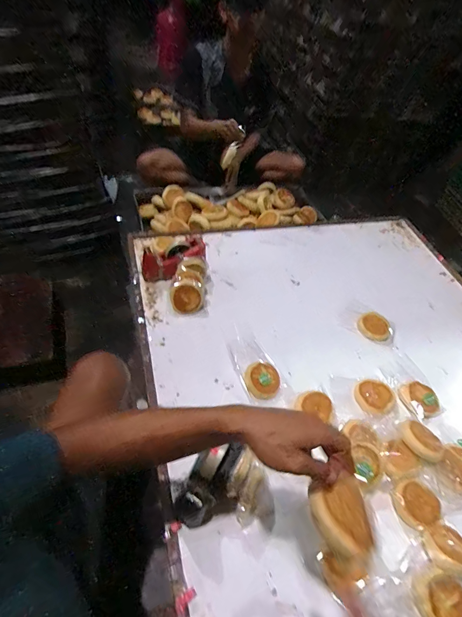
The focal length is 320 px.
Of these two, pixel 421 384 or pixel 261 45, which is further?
pixel 261 45

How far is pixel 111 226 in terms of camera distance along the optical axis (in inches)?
51.73

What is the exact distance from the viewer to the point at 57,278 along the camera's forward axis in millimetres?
1243

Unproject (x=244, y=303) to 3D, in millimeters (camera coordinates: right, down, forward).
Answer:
(43, -15, 1059)

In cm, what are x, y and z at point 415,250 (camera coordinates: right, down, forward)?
(72.7, -22.8, 127.5)

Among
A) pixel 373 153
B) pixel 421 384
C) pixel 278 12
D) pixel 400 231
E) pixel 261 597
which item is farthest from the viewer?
pixel 373 153

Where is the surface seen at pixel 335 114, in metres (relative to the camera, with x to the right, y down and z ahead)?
(0.510, -0.943, 1.579)

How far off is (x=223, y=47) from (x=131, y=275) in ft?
2.81

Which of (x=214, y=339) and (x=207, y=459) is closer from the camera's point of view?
(x=207, y=459)

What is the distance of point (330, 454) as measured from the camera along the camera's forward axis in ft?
1.29

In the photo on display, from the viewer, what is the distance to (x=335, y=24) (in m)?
1.23

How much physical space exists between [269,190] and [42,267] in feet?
3.24

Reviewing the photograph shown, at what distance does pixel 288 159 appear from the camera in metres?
1.68

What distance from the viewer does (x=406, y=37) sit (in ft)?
4.38

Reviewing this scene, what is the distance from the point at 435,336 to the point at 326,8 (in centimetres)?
120.5

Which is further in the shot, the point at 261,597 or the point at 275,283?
the point at 275,283

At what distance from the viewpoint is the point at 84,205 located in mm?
1201

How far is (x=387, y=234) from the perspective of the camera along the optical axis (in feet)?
4.37

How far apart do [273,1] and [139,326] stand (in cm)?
109.5

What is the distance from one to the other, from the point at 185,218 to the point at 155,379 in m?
0.71

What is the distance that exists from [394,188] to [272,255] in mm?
1129

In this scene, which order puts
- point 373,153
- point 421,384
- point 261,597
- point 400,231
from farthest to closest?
point 373,153
point 400,231
point 421,384
point 261,597

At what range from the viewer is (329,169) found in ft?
5.79
